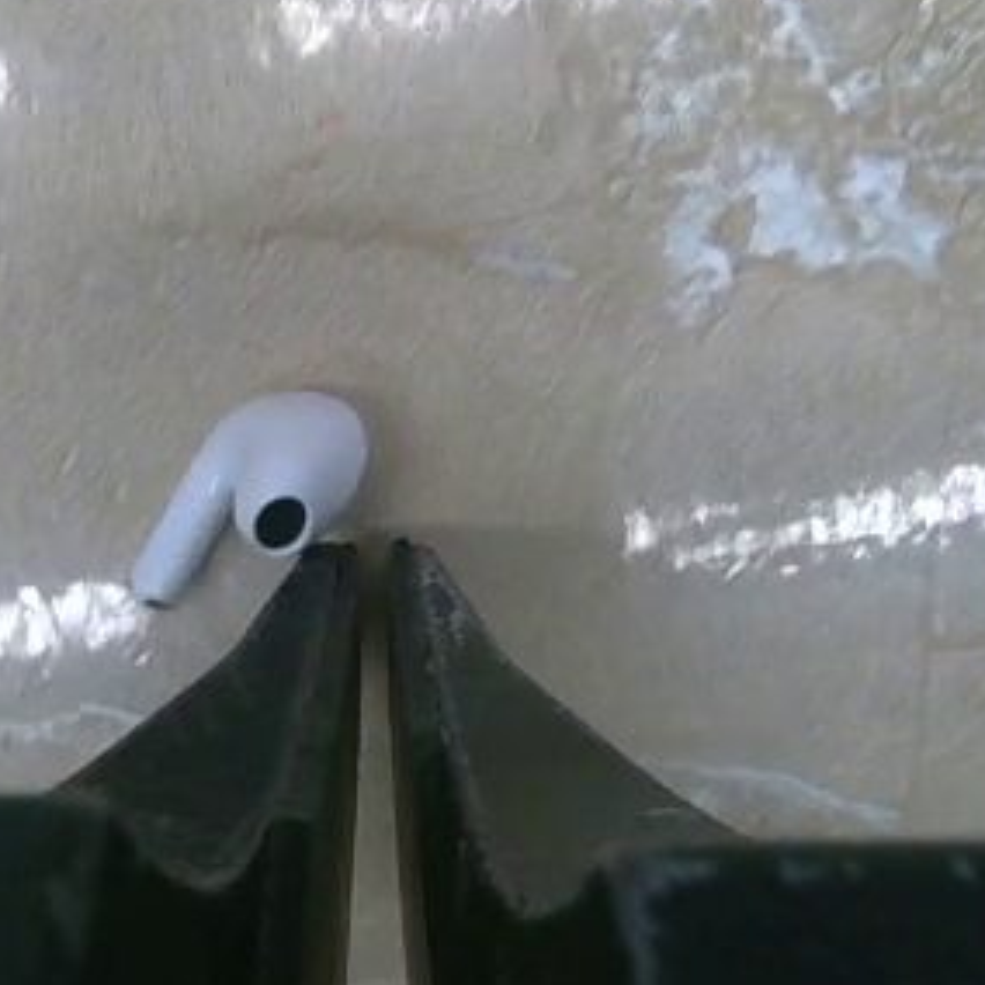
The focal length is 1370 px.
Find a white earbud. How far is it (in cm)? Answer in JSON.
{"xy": [275, 469], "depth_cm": 14.4}
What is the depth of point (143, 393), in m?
0.15
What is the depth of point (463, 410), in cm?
14.8
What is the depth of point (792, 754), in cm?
15.4
